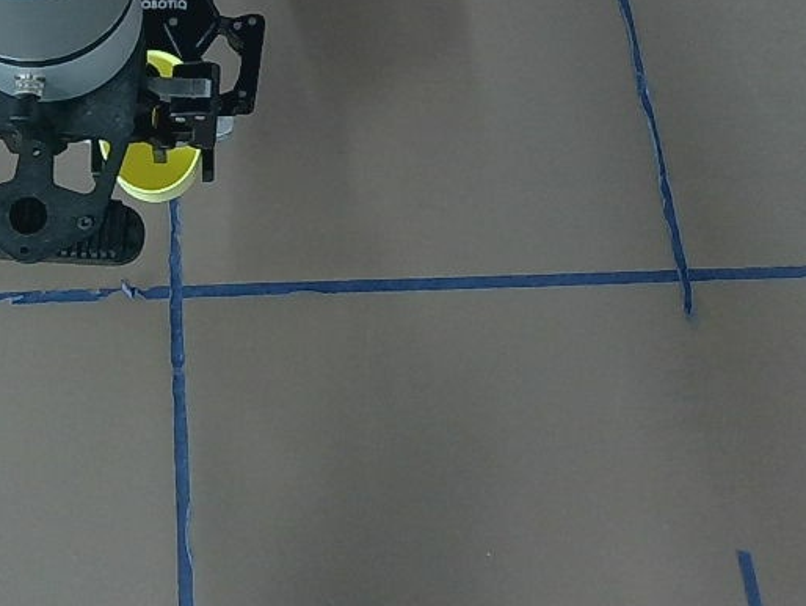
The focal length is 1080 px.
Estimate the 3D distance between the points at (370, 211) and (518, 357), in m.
0.160
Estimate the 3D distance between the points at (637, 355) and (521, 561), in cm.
18.3
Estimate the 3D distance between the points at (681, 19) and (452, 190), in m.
0.277
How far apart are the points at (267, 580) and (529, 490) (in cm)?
20.0
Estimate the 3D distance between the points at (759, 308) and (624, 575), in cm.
23.8
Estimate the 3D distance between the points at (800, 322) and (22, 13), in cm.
73.0
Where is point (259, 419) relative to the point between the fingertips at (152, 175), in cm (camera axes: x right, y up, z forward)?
6.7, -18.2, 13.4
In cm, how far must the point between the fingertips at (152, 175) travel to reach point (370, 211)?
26.1
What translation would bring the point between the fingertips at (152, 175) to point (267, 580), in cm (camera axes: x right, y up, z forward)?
7.2, -28.3, 8.9
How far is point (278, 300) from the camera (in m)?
0.839
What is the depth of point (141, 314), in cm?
82.6
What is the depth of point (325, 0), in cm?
95.1
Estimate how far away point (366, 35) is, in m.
0.935
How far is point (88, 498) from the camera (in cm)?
77.3
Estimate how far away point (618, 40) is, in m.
0.951
